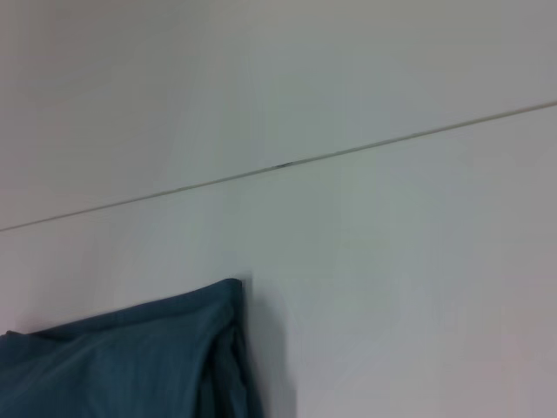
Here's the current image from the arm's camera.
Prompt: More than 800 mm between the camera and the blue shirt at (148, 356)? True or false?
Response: False.

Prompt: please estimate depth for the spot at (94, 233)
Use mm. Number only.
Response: 545

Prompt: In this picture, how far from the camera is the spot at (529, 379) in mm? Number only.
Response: 302

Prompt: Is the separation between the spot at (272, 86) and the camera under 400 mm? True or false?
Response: False.

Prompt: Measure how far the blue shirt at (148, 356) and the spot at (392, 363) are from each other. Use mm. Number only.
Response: 170

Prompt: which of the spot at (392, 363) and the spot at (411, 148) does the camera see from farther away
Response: spot at (411, 148)

